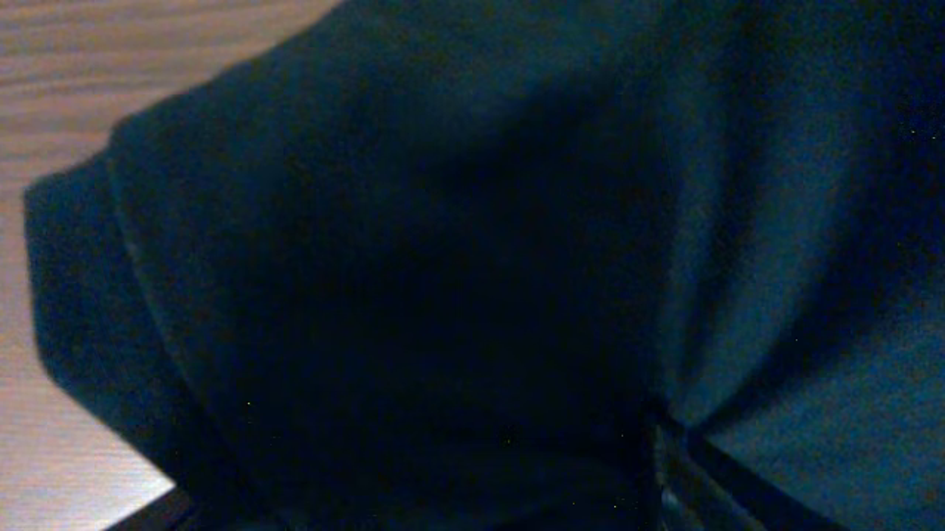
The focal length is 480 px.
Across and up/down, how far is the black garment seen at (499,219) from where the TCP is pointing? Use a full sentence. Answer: In its own frame, the gripper should go toward the black garment by 7mm to the right and 31mm up.
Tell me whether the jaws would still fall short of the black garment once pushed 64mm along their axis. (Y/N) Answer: N
